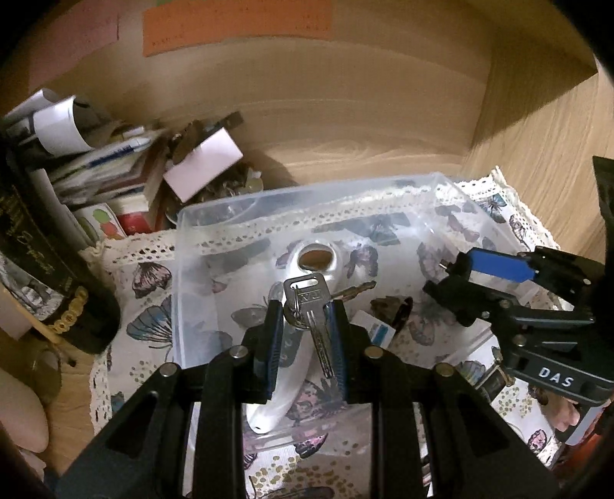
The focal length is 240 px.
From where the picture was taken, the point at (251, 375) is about 0.070 metres away.
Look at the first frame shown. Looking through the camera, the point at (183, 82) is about 0.177 metres away.
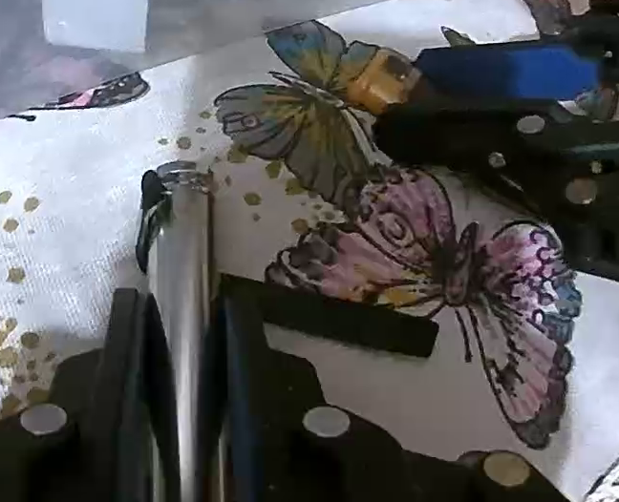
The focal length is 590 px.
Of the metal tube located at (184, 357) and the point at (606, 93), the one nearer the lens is the metal tube located at (184, 357).
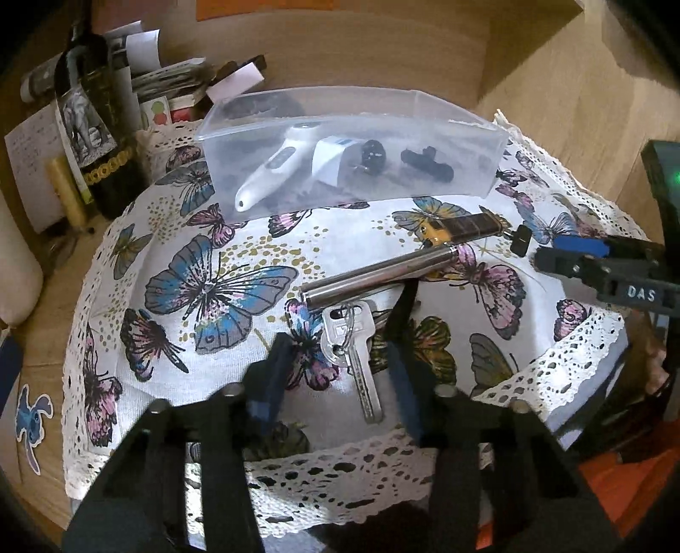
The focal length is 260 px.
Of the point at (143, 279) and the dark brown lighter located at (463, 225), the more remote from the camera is the dark brown lighter located at (463, 225).
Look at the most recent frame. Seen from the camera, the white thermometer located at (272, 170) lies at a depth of 0.159 metres.
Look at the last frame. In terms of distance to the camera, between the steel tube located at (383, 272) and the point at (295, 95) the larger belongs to the point at (295, 95).
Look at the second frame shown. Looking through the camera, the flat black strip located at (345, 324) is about 0.135 metres away.
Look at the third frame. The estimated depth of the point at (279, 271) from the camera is 0.154 metres.
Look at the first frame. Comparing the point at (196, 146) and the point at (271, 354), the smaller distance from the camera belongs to the point at (271, 354).
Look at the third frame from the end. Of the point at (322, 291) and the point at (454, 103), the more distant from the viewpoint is the point at (454, 103).
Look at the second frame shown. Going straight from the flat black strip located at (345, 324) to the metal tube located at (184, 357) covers 0.040 metres.
